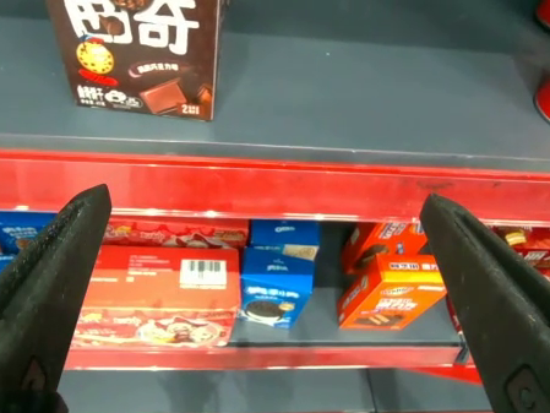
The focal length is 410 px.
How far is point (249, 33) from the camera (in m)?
0.33
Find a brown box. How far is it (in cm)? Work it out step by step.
Location: (137, 43)
Edges: (63, 60), (217, 60)
Apparent size = 217 - 63 = 154 px
Real size ≈ 8.8 cm
Depth = focal length · real size / apparent size = 410 · 8.8 / 154 = 23.4 cm
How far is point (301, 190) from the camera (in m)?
0.26
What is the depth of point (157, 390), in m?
0.94
